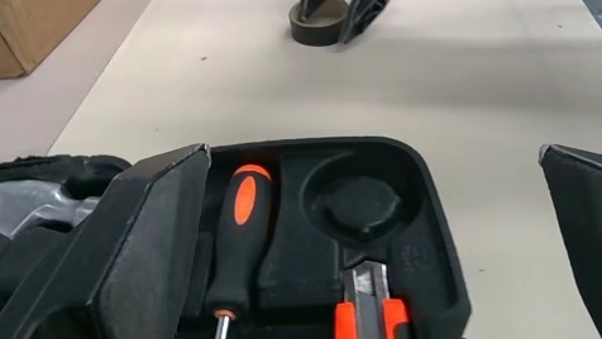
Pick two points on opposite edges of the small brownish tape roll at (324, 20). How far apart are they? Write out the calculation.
Actual size ≈ 4.3 cm
Endpoints: (289, 25), (346, 18)
Size in the image = √((346 − 289)² + (25 − 18)²) = 57 px
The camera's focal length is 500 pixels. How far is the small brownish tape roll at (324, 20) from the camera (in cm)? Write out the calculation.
Depth = focal length × actual size / size in the image = 500 × 4.3 / 57 = 37.7 cm
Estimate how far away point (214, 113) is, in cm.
33.1
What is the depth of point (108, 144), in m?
0.319
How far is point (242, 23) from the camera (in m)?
0.422
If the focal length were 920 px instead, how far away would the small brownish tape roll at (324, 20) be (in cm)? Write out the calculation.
Depth = focal length × actual size / size in the image = 920 × 4.3 / 57 = 69.4 cm
